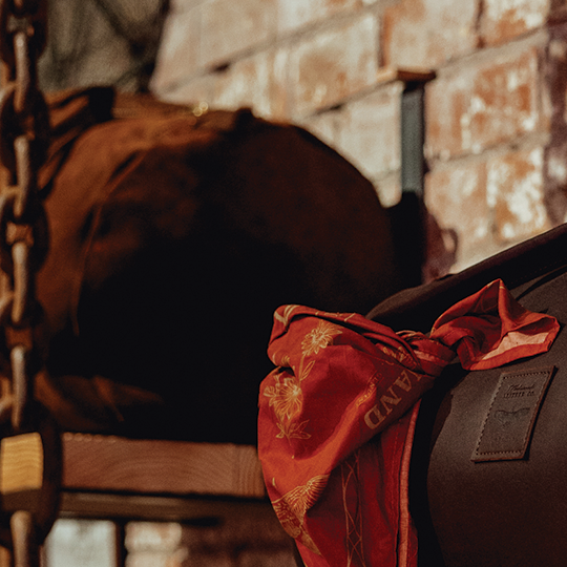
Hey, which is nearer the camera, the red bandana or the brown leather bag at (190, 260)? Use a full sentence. Between the red bandana and the brown leather bag at (190, 260), the one closer to the camera is the red bandana.
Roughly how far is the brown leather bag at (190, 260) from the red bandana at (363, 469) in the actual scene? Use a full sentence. The distance separating the brown leather bag at (190, 260) and the red bandana at (363, 469) is roughly 0.51 meters.
